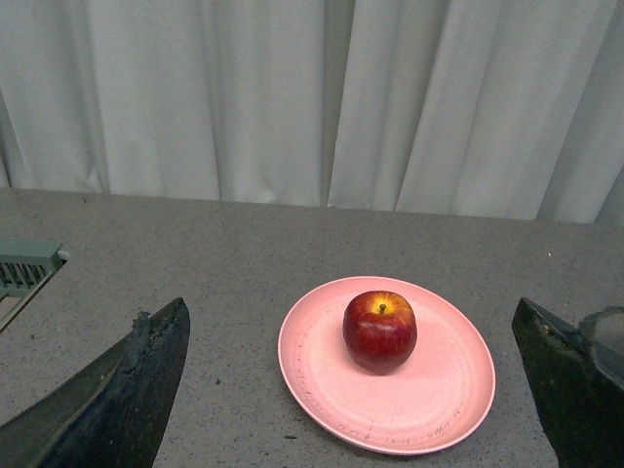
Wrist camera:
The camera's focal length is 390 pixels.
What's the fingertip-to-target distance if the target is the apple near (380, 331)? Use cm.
28.9 centimeters, roughly.

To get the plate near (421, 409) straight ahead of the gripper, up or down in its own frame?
The gripper should go down.

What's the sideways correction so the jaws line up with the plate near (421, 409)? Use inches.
Something like 3.9 inches right.

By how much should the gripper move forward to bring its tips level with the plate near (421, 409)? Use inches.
Estimated 6.6 inches.

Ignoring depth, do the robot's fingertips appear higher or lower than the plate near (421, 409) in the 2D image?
In the 2D image, the robot's fingertips appear higher than the plate near (421, 409).

